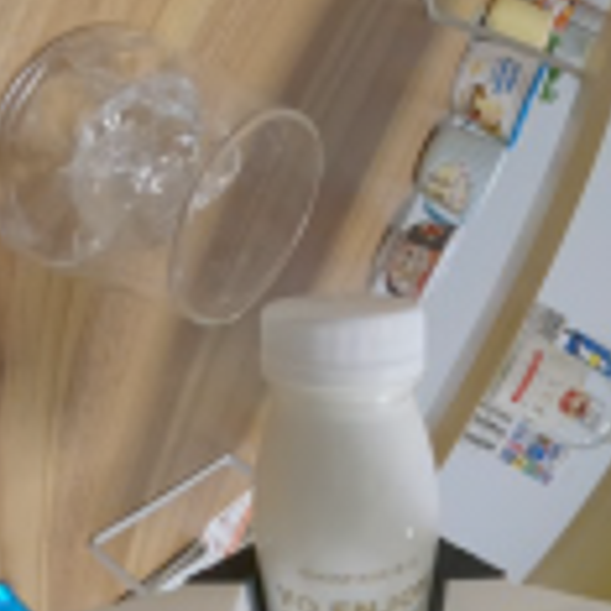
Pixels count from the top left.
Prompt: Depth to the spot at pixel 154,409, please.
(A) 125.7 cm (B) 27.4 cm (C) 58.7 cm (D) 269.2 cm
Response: B

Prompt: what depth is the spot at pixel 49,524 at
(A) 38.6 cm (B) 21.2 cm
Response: B

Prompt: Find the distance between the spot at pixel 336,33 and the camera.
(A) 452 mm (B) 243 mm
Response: B

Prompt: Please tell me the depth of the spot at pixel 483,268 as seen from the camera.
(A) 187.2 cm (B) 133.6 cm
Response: A

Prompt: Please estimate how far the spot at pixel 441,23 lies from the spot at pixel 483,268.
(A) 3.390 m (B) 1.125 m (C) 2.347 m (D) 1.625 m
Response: D

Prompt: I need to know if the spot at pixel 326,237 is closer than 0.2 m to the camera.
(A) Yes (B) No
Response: B

